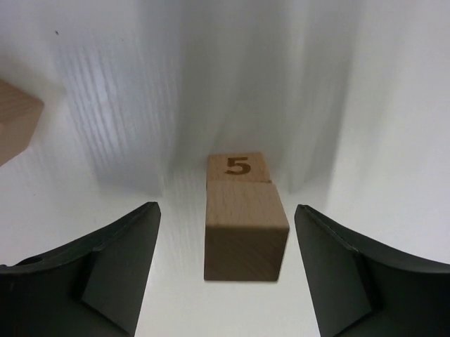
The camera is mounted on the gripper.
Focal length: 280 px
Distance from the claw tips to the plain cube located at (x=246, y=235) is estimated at 50 mm.
